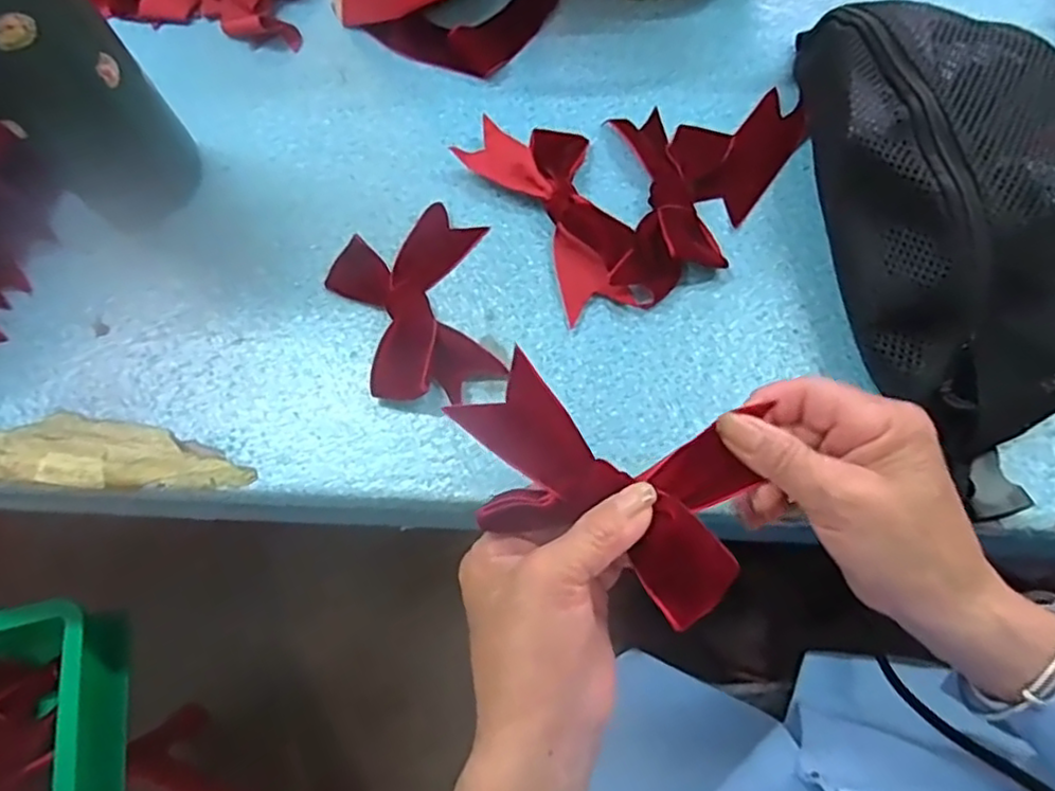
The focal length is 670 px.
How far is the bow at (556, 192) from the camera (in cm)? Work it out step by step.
Edges: (488, 117), (612, 301)
Physical span: about 14.3 cm
Span in pixels = sqrt((612 - 488)^2 + (301 - 117)^2) = 222 px
Depth = focal length * physical span / span in pixels = 670 * 14.3 / 222 = 43.2 cm
